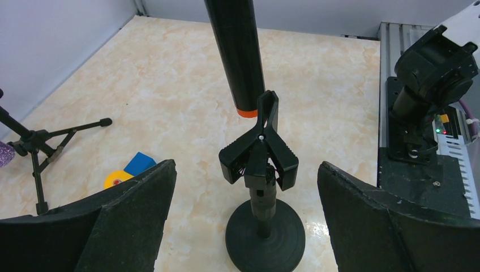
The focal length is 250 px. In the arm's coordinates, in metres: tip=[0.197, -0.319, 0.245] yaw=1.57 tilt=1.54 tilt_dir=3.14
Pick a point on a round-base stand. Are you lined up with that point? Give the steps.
Round-base stand: pixel (272, 254)
Going straight down, the gripper lands at: (245, 173)
Gap right in the picture ≈ 0.014 m
Gap up in the picture ≈ -0.001 m
Picture right, in the arm's axes = (cos(yaw), sin(yaw)) = (cos(1.57), sin(1.57)) = (0.001, 1.000)
Picture up, in the arm's axes = (-sin(yaw), cos(yaw)) = (-1.000, 0.001)
Move = gap right * picture right + gap up * picture up = 0.014 * (0.001, 1.000) + (-0.001) * (-1.000, 0.001) = (0.001, 0.014) m
Goal = tip + move = (0.197, -0.319) + (0.001, 0.014) = (0.198, -0.305) m
Distance to move = sqrt(0.001^2 + 0.014^2) = 0.014 m
Lined up (within 0.02 m)? 0.014 < 0.02, so yes
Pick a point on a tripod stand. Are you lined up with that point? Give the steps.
Tripod stand: pixel (30, 144)
Going straight down, the gripper lands at: (245, 173)
Gap right in the picture ≈ -0.363 m
Gap up in the picture ≈ 0.156 m
Picture right, in the arm's axes = (cos(yaw), sin(yaw)) = (cos(1.57), sin(1.57)) = (0.001, 1.000)
Picture up, in the arm's axes = (-sin(yaw), cos(yaw)) = (-1.000, 0.001)
Move = gap right * picture right + gap up * picture up = -0.363 * (0.001, 1.000) + 0.156 * (-1.000, 0.001) = (-0.156, -0.363) m
Goal = tip + move = (0.197, -0.319) + (-0.156, -0.363) = (0.041, -0.682) m
Distance to move = sqrt((-0.156)^2 + (-0.363)^2) = 0.395 m
Lined up (within 0.02 m)? 0.395 >= 0.02, so no
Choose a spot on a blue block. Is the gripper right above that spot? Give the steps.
Blue block: pixel (142, 161)
Going straight down, the gripper lands at: (245, 173)
Gap right in the picture ≈ -0.185 m
Gap up in the picture ≈ 0.136 m
Picture right, in the arm's axes = (cos(yaw), sin(yaw)) = (cos(1.57), sin(1.57)) = (0.001, 1.000)
Picture up, in the arm's axes = (-sin(yaw), cos(yaw)) = (-1.000, 0.001)
Move = gap right * picture right + gap up * picture up = -0.185 * (0.001, 1.000) + 0.136 * (-1.000, 0.001) = (-0.136, -0.185) m
Goal = tip + move = (0.197, -0.319) + (-0.136, -0.185) = (0.061, -0.504) m
Distance to move = sqrt((-0.136)^2 + (-0.185)^2) = 0.230 m
Lined up (within 0.02 m)? 0.230 >= 0.02, so no
